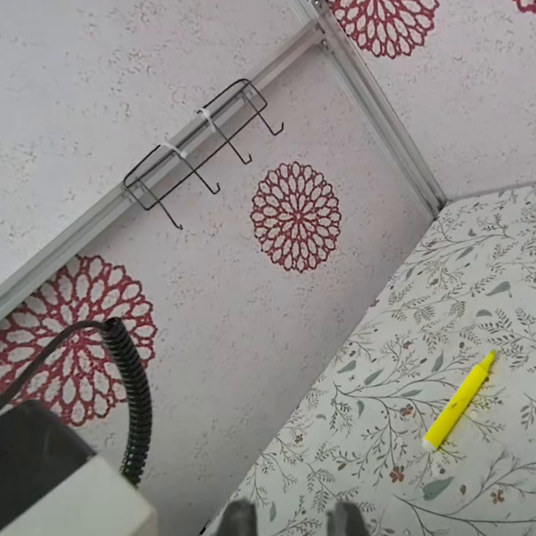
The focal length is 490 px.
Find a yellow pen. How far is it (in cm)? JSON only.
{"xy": [471, 384], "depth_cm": 50.2}
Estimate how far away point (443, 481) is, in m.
0.451
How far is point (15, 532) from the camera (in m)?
0.098
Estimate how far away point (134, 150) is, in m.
0.687
